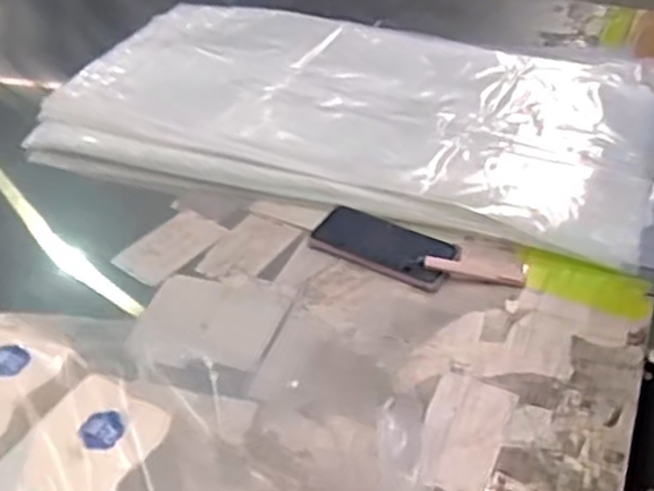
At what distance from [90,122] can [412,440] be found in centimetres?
65.1

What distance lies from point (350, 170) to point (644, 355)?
1.340 ft

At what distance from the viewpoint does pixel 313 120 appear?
3.798 ft

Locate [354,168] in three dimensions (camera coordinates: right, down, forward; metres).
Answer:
(0.034, -0.098, 1.059)

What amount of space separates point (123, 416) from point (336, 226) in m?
0.422

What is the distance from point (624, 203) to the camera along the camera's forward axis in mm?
1040

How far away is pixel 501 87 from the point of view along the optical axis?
1.236 metres

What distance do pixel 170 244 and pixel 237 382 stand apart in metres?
0.246

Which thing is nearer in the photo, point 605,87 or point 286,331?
point 286,331

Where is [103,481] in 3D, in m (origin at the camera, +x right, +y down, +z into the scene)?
(-0.156, 0.163, 0.593)

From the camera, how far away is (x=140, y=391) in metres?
0.655

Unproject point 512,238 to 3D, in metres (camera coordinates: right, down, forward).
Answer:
(0.211, -0.009, 0.961)

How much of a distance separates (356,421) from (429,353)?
0.375ft

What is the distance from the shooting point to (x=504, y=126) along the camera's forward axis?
3.786 ft

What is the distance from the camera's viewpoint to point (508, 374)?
824mm

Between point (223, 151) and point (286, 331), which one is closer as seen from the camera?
point (286, 331)

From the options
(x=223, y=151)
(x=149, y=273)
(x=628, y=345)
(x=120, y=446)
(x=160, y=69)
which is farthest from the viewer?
(x=160, y=69)

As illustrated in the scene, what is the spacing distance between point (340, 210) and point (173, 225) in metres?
0.203

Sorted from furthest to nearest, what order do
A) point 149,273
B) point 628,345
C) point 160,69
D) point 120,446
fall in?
point 160,69
point 149,273
point 628,345
point 120,446

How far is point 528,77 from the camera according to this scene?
1249 millimetres

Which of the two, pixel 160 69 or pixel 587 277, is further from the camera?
pixel 160 69

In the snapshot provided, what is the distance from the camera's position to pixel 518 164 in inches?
42.35

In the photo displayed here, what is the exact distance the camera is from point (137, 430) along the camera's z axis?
0.624 m
